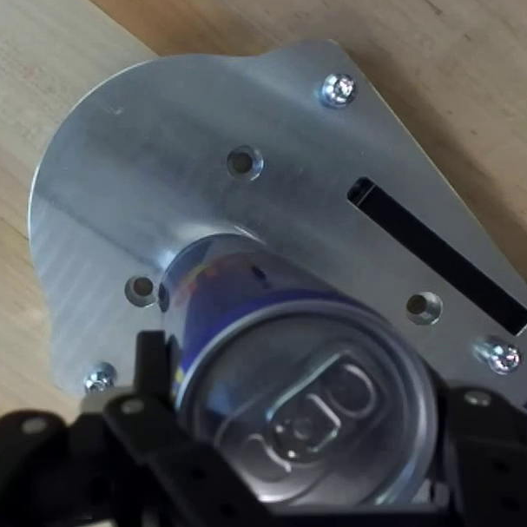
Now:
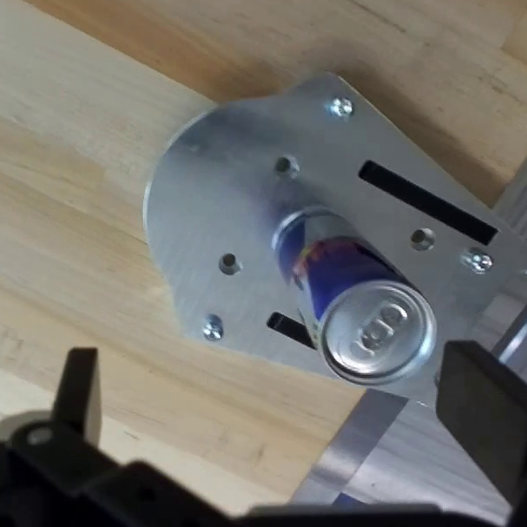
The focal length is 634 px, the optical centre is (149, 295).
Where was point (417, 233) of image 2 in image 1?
[416, 300]
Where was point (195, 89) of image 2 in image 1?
[140, 38]
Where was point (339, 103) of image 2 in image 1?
[335, 82]
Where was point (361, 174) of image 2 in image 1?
[351, 196]
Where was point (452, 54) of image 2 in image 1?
[502, 58]
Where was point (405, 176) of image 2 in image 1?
[412, 211]
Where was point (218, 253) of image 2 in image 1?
[127, 274]
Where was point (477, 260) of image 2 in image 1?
[500, 353]
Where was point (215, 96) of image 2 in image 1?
[164, 51]
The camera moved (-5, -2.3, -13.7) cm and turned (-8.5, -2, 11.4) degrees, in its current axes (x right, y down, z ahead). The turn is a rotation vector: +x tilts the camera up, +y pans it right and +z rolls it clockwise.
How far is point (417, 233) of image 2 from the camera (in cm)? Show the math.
In image 1: (416, 300)
Lens distortion: small
Without the rotation = (416, 300) rotated by (8.5, 2, -11.4) degrees = (433, 148)
Parallax in y = 148 - 233 = -85 px
Pixels from centre = 148 - 295 = -147 px
Depth = (focal length × move down - pixels from centre × move ahead) / parallax = (634 × (-2.3) - (-147) × (-13.7)) / (-85) = (-1458.2 - 2013.9) / (-85) = -3472.1 / (-85) = 40.8 cm
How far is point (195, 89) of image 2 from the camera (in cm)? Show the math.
In image 1: (140, 38)
Lens distortion: small
Without the rotation = (140, 38) rotated by (8.5, 2, -11.4) degrees = (98, -73)
Parallax in y = -73 - 89 = -162 px
Pixels from centre = -73 - 295 = -368 px
Depth = (focal length × move down - pixels from centre × move ahead) / parallax = (634 × (-2.3) - (-368) × (-13.7)) / (-162) = (-1458.2 - 5041.6) / (-162) = -6499.8 / (-162) = 40.1 cm
